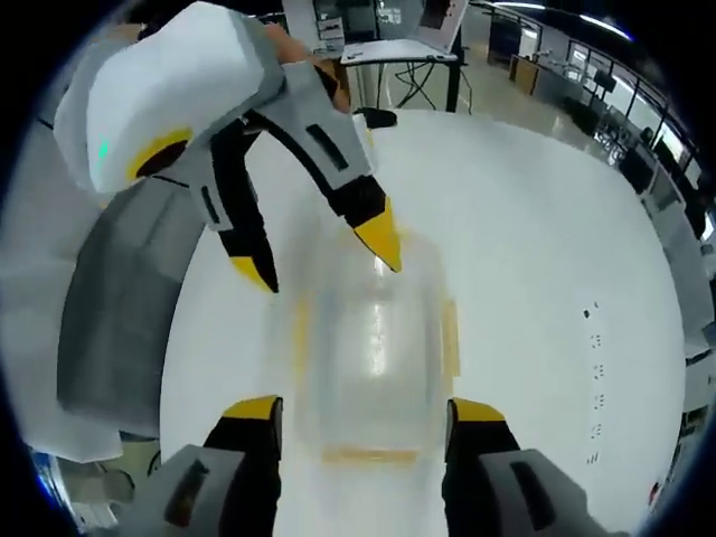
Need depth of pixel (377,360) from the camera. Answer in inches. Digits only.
8.8
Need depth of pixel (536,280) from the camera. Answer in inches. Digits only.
9.4
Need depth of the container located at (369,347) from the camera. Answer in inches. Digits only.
9.0
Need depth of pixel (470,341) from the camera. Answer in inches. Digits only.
8.7
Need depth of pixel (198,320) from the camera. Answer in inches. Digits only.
10.2
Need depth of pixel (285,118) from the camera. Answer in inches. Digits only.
3.1
